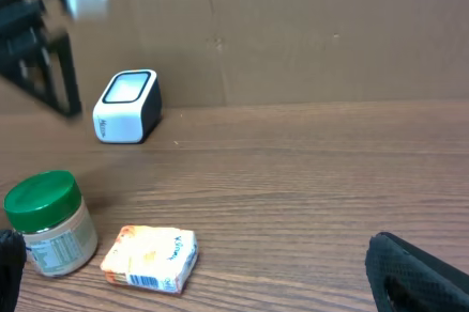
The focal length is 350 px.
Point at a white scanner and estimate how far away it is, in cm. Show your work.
Location: (126, 106)
Endpoints: (94, 106), (161, 106)
Span in pixels = 161 - 94 = 67 px
True span ~ 11.3 cm
Depth = focal length * true span / span in pixels = 350 * 11.3 / 67 = 59.0 cm
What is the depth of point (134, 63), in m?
0.68
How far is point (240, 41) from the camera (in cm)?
60.1
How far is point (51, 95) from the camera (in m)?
0.31
